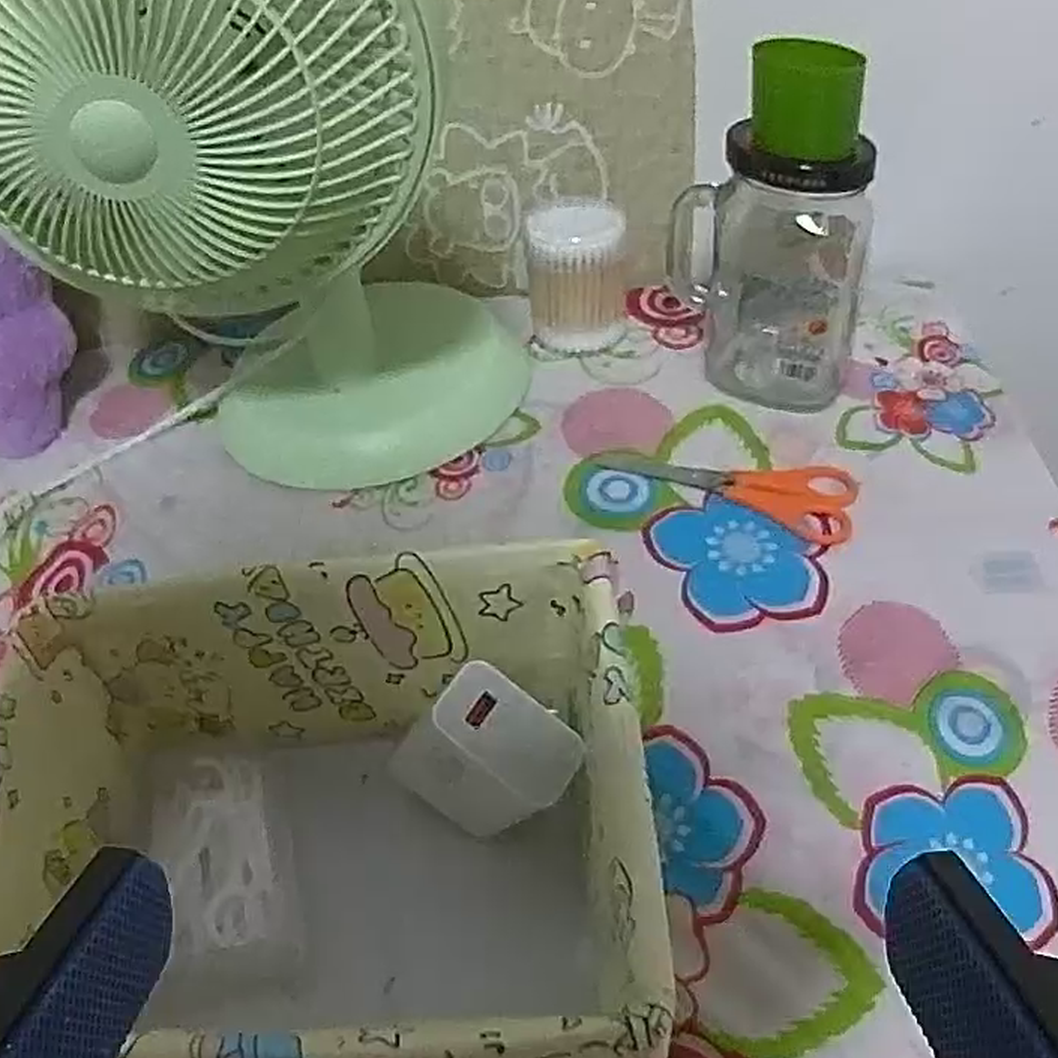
Reading the scene left to right like a line of text, which comes first, the green desk fan or the cotton swab jar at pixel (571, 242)? Answer: the green desk fan
If you moved straight from the lens to each object at the same pace, which trip, to the green desk fan or the cotton swab jar, would be slower? Answer: the cotton swab jar
Shifting the green desk fan which way, left or right in the camera view, would widen the horizontal gap between it and the green lid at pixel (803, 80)? Answer: left
Setting something down next to the green lid but not between the green lid and the cotton swab jar, which side of the green lid should it go, right or left? Answer: right
If the robot must leave behind whichever item appears nearer the bottom of the photo, which of the cotton swab jar or the green lid does it take? Answer: the green lid
Assuming the green desk fan and the cotton swab jar were identical in real size, which would cover fewer pixels, the cotton swab jar or the green desk fan? Answer: the cotton swab jar
